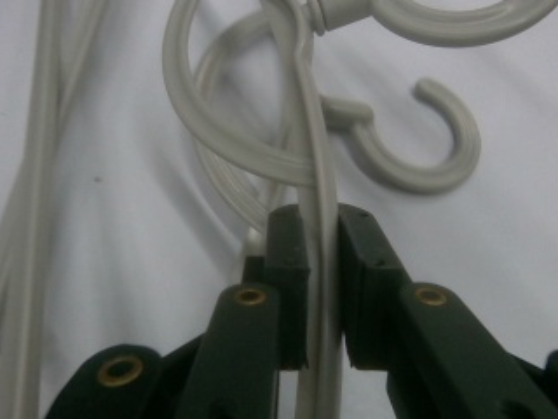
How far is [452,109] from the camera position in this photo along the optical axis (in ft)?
0.604

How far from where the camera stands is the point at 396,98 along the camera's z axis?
18.7 cm

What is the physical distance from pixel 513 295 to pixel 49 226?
7.34 inches

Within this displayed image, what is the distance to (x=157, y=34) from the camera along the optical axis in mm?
188

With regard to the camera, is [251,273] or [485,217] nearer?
[251,273]

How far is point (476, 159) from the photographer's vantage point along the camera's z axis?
0.176 metres

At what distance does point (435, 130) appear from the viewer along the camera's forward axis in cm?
18.2

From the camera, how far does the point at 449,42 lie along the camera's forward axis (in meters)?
0.108

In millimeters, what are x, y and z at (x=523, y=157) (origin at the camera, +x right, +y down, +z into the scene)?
(118, -25, 181)

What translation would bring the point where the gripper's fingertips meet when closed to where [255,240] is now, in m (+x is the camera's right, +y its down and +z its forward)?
(-0.018, 0.005, 0.030)

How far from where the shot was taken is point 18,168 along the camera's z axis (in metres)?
0.154

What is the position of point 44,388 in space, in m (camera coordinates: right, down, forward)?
(-0.066, 0.050, 0.106)

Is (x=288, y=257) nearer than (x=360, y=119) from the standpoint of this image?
Yes

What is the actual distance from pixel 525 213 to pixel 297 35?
129mm

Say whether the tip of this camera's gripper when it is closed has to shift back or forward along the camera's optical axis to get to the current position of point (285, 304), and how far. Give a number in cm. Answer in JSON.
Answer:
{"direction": "back", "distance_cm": 3.9}

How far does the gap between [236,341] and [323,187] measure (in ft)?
0.159

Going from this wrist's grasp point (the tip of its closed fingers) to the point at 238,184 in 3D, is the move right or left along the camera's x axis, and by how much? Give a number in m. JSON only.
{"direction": "left", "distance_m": 0.025}

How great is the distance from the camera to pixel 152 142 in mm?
165

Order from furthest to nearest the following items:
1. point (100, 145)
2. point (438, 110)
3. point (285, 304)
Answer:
1. point (438, 110)
2. point (100, 145)
3. point (285, 304)

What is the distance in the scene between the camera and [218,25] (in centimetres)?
19.4

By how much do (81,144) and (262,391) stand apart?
149 mm

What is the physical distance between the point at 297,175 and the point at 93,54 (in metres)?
0.139

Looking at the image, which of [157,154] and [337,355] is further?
[157,154]

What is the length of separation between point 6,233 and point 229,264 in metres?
0.081

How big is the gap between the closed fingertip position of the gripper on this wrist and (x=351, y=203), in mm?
55

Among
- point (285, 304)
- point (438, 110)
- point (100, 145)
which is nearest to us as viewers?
point (285, 304)

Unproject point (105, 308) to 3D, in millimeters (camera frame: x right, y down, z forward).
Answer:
(-63, 36, 138)
